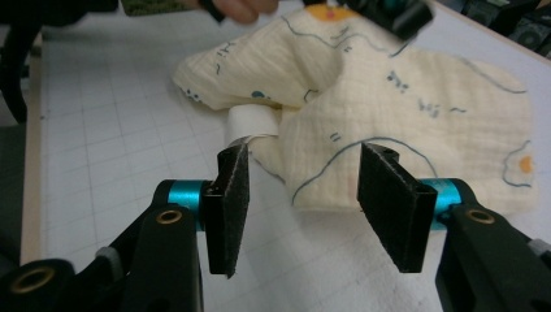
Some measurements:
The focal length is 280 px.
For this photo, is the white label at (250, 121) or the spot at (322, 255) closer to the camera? the spot at (322, 255)
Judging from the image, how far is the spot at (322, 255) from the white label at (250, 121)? 4.2 inches
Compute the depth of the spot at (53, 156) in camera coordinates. 7.5 inches
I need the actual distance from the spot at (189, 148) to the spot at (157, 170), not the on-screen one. 1.1 inches
